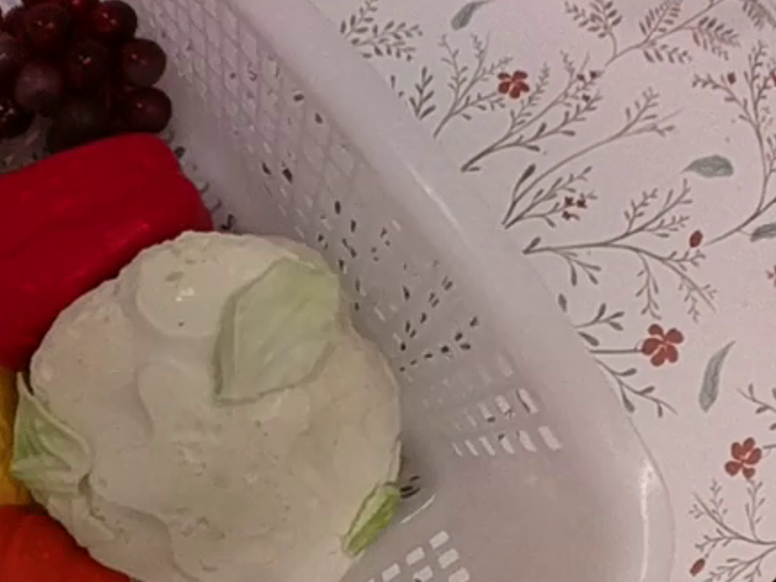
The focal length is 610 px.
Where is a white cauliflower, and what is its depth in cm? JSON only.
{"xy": [207, 426], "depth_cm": 15.2}
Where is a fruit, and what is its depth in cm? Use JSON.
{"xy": [145, 61], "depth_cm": 20.6}
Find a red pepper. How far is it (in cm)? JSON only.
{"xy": [54, 230], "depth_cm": 17.3}
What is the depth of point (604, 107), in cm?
22.0
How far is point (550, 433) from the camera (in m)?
0.127
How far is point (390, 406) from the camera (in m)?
0.173
